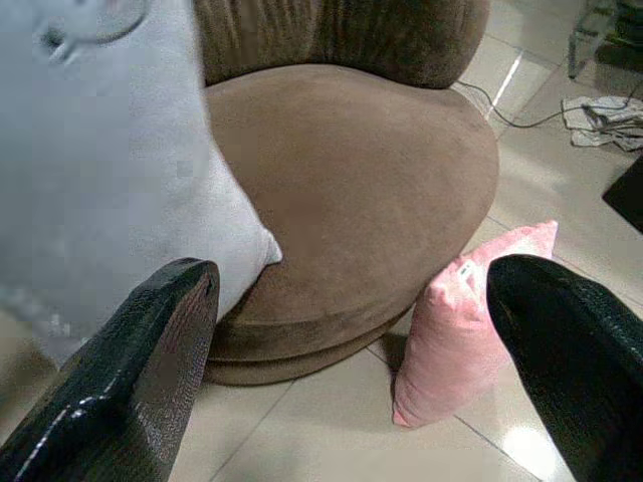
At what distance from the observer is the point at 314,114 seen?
27.48 inches

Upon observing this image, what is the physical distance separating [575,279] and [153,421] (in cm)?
8.0

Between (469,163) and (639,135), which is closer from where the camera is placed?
(469,163)

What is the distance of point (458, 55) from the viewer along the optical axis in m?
0.798

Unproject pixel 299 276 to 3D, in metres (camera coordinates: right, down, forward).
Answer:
(-0.026, 0.051, 0.516)

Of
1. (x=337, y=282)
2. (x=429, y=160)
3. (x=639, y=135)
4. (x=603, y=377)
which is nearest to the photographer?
(x=603, y=377)

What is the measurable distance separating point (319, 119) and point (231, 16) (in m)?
0.247

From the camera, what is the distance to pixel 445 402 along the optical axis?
0.697m

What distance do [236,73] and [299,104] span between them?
0.164m

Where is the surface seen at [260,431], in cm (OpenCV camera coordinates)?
(-11.2, 36.4, 75.5)

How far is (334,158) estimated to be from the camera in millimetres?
623

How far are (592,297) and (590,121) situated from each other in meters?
1.705

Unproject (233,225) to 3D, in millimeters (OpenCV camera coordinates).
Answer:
(-85, -11, 396)

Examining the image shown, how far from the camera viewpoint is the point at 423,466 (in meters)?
0.749

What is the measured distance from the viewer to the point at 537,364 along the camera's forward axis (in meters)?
0.084

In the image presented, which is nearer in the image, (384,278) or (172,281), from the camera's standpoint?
(172,281)

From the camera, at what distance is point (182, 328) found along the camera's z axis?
0.078 m

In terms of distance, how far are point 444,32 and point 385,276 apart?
1.671 ft

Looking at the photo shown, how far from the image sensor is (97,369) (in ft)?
0.198

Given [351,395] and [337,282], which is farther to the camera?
[351,395]

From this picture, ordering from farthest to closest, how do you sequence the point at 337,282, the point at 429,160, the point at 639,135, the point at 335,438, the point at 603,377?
the point at 639,135, the point at 335,438, the point at 429,160, the point at 337,282, the point at 603,377

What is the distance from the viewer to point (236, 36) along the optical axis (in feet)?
2.418
